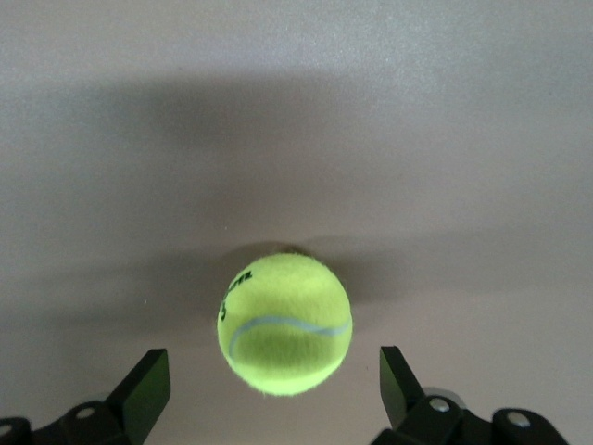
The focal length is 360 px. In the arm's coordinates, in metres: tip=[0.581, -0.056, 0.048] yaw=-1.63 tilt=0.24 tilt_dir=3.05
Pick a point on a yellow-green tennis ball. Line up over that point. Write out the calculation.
Yellow-green tennis ball: at (284, 317)
Spot straight below the gripper: (275, 354)
Gap right in the image ≈ 0.005 m
Gap up in the image ≈ 0.020 m
Image right, in the arm's axes = (cos(yaw), sin(yaw)) = (cos(-1.63), sin(-1.63)) = (-0.059, -0.998)
Image up, in the arm's axes = (-sin(yaw), cos(yaw)) = (0.998, -0.059)
Move = gap right × image right + gap up × image up = 0.005 × (-0.059, -0.998) + 0.020 × (0.998, -0.059) = (0.020, -0.006) m
Goal = tip + move = (0.581, -0.056) + (0.020, -0.006) = (0.601, -0.062) m
Distance to move = √(0.020² + (-0.006)²) = 0.021 m
Lined up already (within 0.02 m)? 0.021 ≥ 0.02, so no
